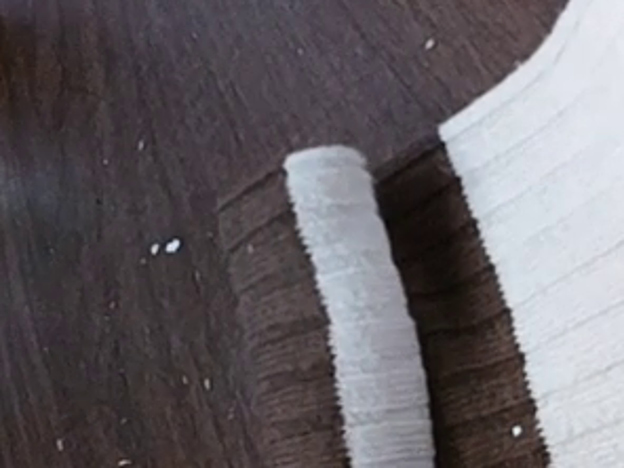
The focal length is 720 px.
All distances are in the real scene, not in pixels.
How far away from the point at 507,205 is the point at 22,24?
232 mm

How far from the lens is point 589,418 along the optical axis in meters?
0.081

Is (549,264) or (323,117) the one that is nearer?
(549,264)

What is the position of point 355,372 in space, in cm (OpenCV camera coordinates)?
(0.6, 1.8, 9.3)

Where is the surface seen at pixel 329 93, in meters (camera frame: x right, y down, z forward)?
(0.003, -0.025, 0.128)

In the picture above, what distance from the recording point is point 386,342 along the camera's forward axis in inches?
3.70

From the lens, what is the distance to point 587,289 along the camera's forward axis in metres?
0.085

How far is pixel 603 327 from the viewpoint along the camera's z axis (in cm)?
8.2

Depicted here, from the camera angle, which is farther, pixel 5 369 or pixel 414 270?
pixel 5 369

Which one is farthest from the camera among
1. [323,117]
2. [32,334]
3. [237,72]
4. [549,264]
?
[32,334]

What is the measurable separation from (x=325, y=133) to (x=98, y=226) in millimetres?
81

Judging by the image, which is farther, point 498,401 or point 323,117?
point 323,117

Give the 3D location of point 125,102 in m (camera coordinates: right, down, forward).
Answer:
(-0.050, -0.034, 0.183)

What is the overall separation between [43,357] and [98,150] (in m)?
0.061

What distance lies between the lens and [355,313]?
0.095 metres

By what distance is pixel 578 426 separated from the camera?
0.082 metres

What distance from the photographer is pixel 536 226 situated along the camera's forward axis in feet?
0.302

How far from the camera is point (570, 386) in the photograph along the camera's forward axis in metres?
0.084

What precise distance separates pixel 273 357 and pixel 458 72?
0.052m

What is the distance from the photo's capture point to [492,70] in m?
0.104

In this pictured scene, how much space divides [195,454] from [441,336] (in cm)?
6.4

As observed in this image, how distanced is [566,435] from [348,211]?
4.1 cm

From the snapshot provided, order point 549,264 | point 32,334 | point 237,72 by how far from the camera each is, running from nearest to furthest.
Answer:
point 549,264 < point 237,72 < point 32,334
